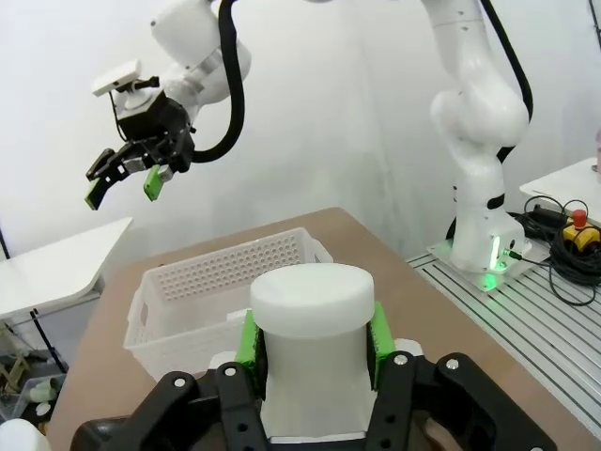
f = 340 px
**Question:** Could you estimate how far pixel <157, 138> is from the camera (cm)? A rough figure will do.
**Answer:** 39 centimeters

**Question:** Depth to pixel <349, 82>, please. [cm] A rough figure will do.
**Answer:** 129 centimeters

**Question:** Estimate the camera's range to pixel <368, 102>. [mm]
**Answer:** 1339 millimeters

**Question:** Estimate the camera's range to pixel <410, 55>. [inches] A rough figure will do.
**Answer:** 51 inches

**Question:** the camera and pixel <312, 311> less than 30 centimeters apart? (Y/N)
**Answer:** Y

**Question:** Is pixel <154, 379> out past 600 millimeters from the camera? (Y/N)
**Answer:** N

